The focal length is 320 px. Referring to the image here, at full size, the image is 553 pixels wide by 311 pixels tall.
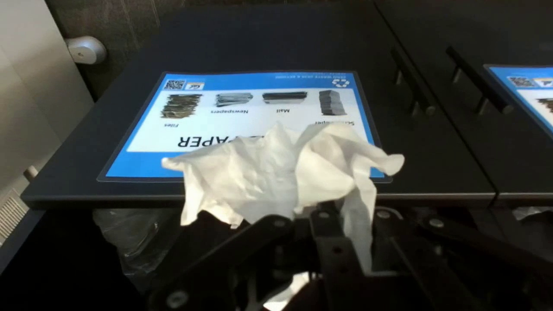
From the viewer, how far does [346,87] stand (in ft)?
1.432

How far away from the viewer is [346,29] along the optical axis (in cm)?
60.2

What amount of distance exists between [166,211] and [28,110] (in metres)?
0.552

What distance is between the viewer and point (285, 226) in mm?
117

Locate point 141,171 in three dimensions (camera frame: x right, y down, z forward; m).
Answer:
(-0.140, 0.014, 0.326)

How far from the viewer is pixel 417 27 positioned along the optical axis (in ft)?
1.959

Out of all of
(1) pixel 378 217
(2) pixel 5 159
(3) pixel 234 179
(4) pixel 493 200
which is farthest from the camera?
(2) pixel 5 159

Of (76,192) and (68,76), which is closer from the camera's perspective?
(76,192)

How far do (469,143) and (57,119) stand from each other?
0.933 m

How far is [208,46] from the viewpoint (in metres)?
0.559

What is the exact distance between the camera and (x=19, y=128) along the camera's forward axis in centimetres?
71.7

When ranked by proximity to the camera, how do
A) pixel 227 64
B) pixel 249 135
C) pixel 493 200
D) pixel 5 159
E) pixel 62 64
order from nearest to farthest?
pixel 493 200, pixel 249 135, pixel 227 64, pixel 5 159, pixel 62 64

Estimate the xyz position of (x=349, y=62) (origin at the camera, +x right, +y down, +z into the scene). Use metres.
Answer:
(0.112, -0.147, 0.494)

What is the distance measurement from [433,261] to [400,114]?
0.321m

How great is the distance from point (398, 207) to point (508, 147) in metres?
0.138

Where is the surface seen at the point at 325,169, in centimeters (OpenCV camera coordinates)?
(2.2, 0.6, 14.9)

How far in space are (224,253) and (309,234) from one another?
3.6 cm

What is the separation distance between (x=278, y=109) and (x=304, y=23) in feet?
1.030

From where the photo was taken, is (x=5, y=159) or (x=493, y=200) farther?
(x=5, y=159)

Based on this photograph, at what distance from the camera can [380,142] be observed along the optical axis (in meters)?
0.347

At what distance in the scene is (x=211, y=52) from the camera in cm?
54.3

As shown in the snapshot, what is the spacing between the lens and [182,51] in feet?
1.791

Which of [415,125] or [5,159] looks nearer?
[415,125]
